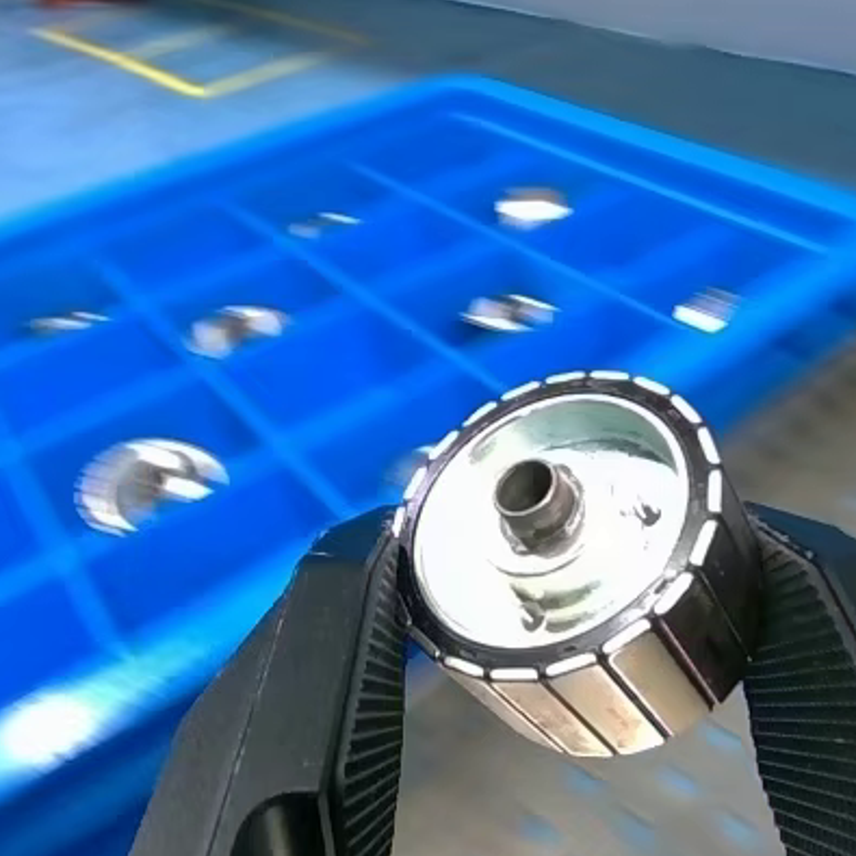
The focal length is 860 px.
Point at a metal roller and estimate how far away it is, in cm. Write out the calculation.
Position in the image: (575, 532)
Edge pixels: (504, 396), (651, 745)
Size in pixels = sqrt((651 - 504)^2 + (745 - 396)^2) = 379 px
True size: about 4.1 cm
Depth = focal length * true size / size in pixels = 860 * 4.1 / 379 = 9.3 cm
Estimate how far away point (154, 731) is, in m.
0.151
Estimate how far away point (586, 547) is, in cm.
8.3
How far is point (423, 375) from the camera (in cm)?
24.5
